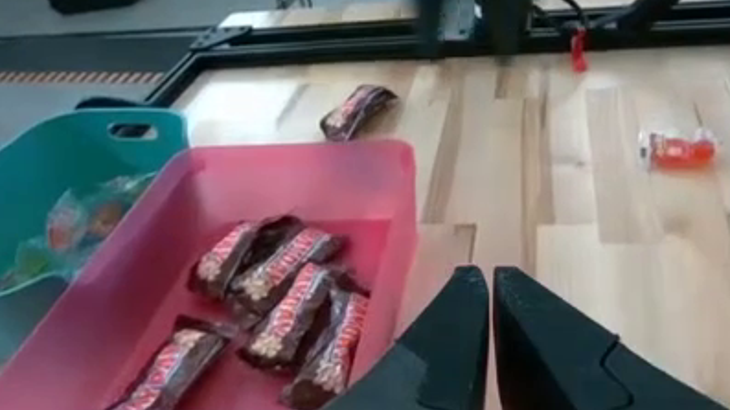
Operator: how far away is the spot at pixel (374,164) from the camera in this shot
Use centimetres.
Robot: The depth is 44cm.
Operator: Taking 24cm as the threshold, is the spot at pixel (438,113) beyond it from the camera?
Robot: Yes.
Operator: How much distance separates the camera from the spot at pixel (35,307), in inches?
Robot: Estimated at 15in.
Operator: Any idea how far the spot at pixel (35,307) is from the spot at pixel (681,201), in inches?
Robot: Looks like 17in.
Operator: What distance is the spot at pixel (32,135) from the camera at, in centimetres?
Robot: Maybe 51cm.
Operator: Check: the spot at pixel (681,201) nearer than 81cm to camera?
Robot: Yes.
